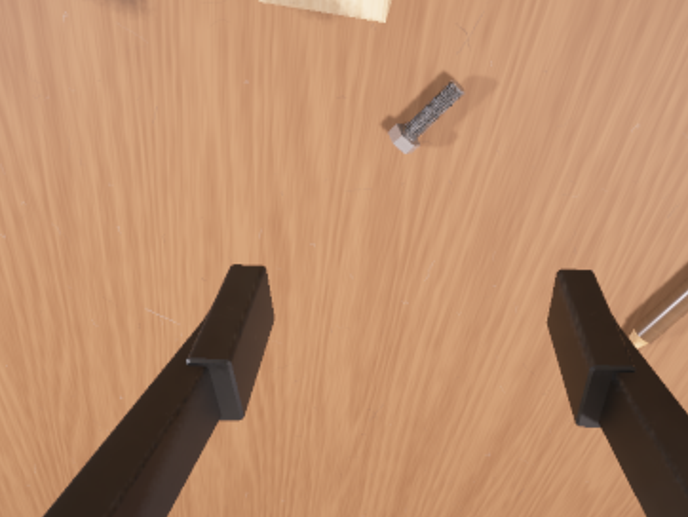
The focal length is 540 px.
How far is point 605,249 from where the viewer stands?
0.848ft

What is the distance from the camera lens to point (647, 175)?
0.23 meters

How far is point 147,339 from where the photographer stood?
1.118ft

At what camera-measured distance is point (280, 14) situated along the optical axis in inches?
8.35

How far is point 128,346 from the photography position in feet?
1.14

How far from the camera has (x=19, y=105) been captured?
255mm

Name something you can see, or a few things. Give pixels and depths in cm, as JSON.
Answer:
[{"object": "bolt", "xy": [424, 118], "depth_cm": 22.1}]

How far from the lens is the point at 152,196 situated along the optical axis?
27.6cm
